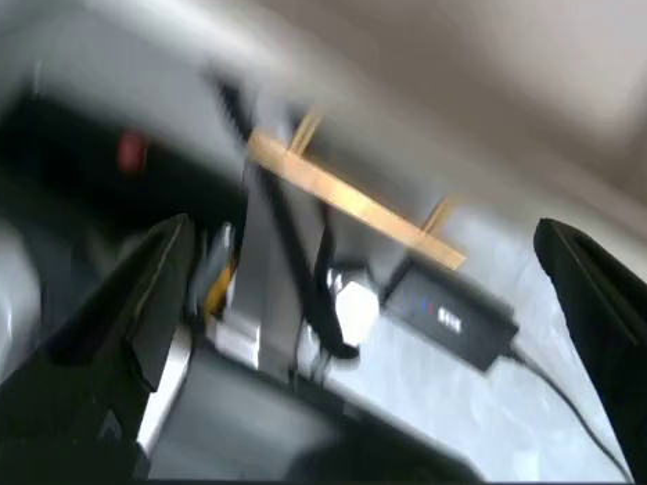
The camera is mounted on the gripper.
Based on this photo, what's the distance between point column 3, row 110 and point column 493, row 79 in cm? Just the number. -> 54.2
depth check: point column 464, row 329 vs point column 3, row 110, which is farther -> point column 464, row 329
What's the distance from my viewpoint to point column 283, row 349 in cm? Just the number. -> 55.5
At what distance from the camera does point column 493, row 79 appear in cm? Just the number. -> 33.3
